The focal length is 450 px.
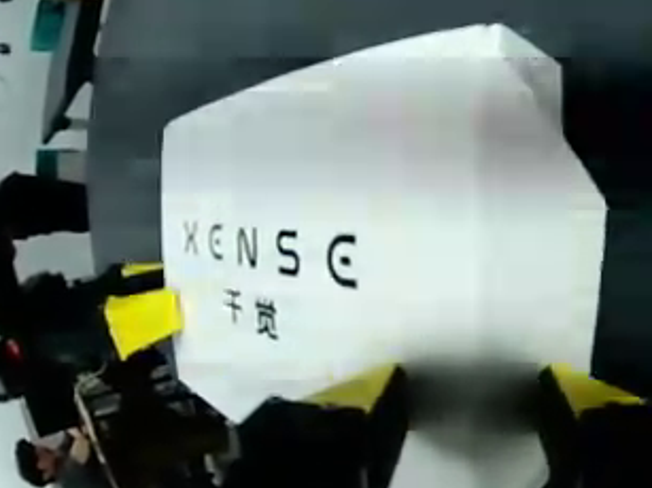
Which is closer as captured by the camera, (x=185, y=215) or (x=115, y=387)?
(x=185, y=215)

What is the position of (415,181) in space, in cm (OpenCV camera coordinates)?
(2.2, -1.6, 11.0)

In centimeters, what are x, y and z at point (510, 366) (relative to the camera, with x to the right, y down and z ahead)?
(4.5, 3.2, 10.3)

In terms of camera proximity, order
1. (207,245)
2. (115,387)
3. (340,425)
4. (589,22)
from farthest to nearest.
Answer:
(115,387) > (207,245) > (589,22) > (340,425)

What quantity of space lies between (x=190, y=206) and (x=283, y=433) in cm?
15.5

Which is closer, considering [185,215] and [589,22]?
[589,22]

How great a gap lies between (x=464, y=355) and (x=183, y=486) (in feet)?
8.239

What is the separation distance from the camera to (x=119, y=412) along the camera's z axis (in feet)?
6.263

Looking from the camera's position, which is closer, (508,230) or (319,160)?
(508,230)

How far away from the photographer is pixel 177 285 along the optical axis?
241mm

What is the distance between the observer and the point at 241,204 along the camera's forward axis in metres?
0.176

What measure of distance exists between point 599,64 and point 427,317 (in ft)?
0.292

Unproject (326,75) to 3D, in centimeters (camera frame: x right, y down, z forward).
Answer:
(-0.2, -5.2, 13.3)

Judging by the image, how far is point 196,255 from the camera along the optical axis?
0.214m

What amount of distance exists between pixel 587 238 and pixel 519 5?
3.18 inches

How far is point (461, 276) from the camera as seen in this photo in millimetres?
103

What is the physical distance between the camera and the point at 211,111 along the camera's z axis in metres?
0.194

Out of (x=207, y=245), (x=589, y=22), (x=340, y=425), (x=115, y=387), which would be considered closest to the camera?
(x=340, y=425)

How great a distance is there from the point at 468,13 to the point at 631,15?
59 millimetres

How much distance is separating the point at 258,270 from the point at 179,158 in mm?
92

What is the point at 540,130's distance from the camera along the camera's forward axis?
10.1 centimetres

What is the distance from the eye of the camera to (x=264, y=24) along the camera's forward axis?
23.5 cm

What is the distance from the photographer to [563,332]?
10.8 cm
